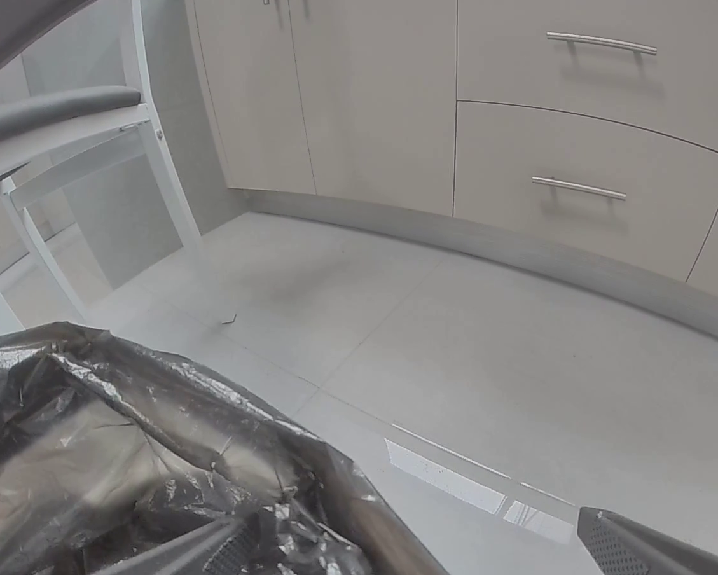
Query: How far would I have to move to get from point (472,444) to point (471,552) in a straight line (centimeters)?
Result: 13.4
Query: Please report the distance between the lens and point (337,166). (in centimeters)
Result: 77.2
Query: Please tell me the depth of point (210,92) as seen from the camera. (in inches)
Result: 35.7
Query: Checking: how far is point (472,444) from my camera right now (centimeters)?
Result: 35.8
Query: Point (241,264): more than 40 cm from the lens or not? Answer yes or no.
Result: yes
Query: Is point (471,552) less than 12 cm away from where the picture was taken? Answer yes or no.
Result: no
